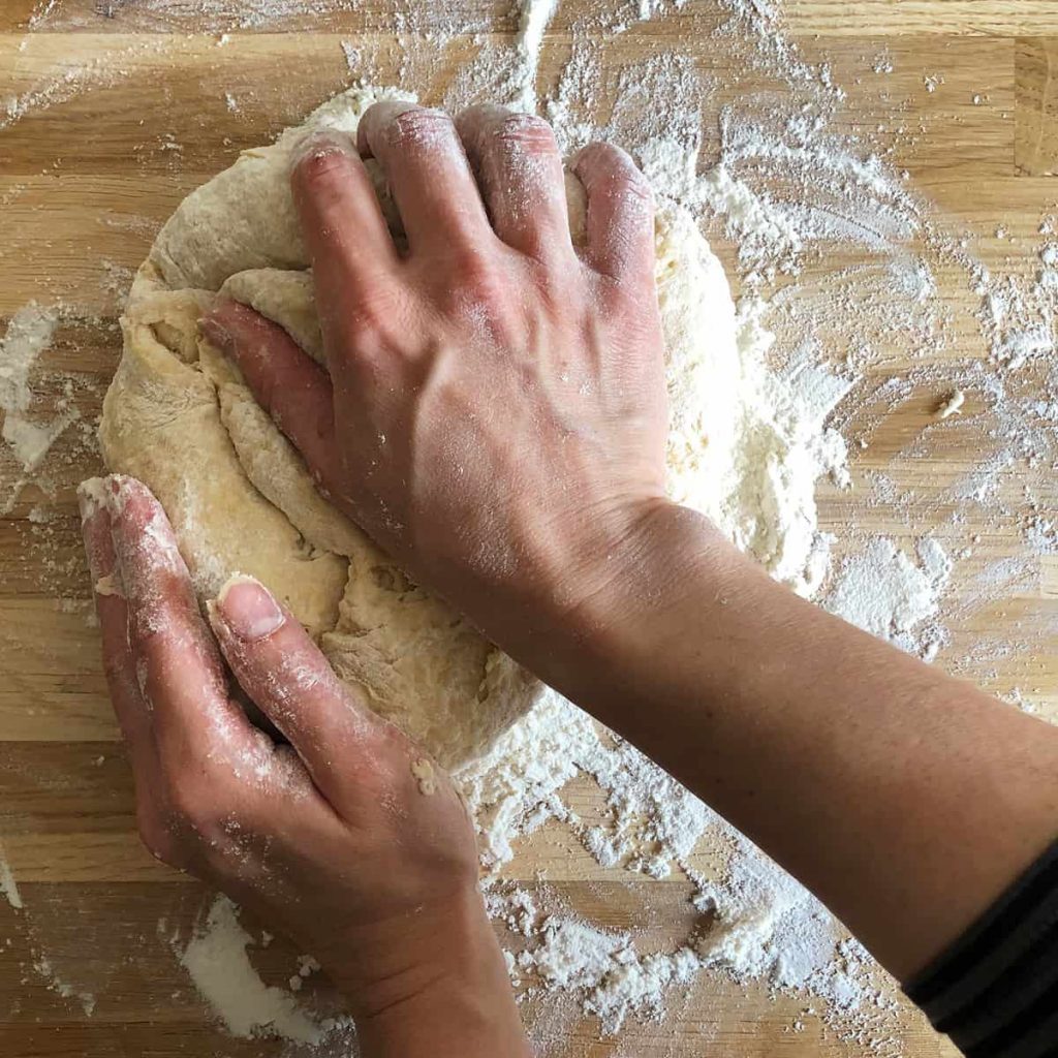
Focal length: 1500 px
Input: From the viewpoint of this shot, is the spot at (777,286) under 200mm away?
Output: No.
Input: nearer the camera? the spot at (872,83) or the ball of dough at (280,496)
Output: The ball of dough at (280,496).
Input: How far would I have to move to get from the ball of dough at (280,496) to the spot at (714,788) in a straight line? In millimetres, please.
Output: 140mm.
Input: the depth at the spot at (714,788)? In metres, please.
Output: 0.328m.
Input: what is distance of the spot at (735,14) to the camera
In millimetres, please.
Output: 469mm.
